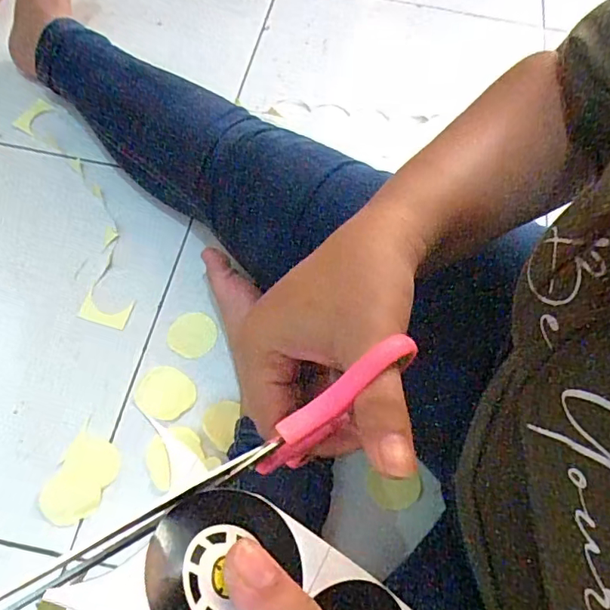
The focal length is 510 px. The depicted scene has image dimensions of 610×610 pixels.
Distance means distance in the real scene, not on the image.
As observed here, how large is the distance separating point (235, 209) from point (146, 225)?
0.448ft

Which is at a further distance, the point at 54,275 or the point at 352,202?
the point at 54,275

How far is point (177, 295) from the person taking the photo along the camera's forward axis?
1.782ft

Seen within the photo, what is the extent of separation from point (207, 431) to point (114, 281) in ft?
0.610

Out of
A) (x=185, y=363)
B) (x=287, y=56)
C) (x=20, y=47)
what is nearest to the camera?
(x=185, y=363)

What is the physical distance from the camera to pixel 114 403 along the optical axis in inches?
19.05

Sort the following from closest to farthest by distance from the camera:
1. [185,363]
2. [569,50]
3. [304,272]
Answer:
[304,272]
[569,50]
[185,363]

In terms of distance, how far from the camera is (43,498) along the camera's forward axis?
17.51 inches

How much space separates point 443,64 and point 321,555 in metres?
0.928

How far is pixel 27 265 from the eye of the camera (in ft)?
1.770

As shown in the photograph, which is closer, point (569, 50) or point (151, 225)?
point (569, 50)

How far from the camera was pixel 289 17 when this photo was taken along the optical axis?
0.744 meters

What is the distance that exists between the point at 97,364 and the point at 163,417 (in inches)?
3.54

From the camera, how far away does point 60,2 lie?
1.981 ft

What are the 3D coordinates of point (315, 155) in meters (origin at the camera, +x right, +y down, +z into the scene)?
(0.009, -0.129, 0.444)

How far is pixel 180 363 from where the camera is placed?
50.3 cm

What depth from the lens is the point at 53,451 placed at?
18.22 inches

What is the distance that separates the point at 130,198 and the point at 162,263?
0.094 m

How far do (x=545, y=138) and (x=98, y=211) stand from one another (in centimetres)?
46.3

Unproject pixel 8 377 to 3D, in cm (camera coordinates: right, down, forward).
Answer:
(-28.1, 6.8, 48.7)

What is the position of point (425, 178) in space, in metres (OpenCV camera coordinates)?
(0.057, -0.060, 0.244)

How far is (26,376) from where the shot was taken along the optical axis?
0.488 metres
